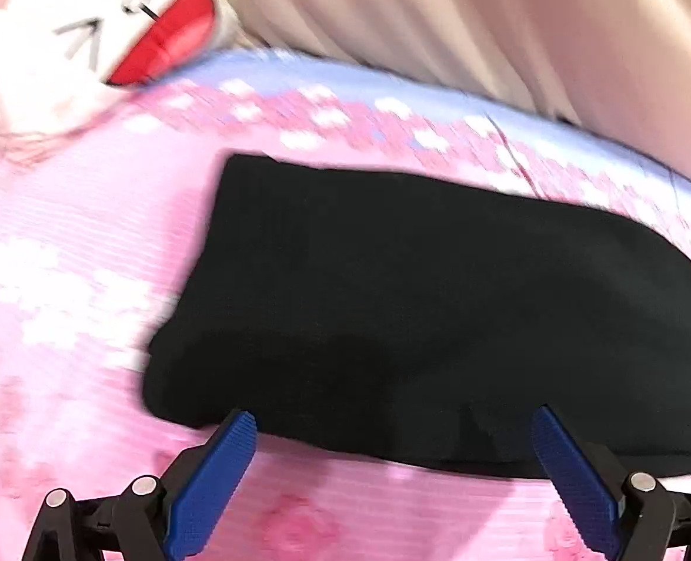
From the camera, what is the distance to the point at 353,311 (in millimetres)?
199

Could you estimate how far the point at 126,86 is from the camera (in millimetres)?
349

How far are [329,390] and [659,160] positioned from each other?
22.26 inches

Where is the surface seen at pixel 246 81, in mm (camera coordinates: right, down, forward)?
(-133, -255, 404)

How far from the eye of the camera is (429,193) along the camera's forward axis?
0.255 metres

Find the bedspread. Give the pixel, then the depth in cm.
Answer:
(335, 558), 12.8 cm

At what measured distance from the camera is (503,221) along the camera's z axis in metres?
0.245

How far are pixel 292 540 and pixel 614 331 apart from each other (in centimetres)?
24.1

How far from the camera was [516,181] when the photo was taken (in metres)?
0.314

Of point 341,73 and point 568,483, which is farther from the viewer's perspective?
point 341,73

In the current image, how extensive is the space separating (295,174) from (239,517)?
0.209 metres

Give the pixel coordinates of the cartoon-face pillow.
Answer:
[88,24]

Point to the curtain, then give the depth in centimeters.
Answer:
(511, 12), 28.6 centimeters

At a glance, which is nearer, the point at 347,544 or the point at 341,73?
the point at 347,544

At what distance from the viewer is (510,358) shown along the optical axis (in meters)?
0.188

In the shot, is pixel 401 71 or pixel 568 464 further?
pixel 401 71

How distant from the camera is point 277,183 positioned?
0.768 feet

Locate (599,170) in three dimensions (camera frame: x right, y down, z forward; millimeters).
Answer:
(316, -148, 363)

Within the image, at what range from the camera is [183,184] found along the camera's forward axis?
273 mm

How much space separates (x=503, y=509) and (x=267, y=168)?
25.1cm
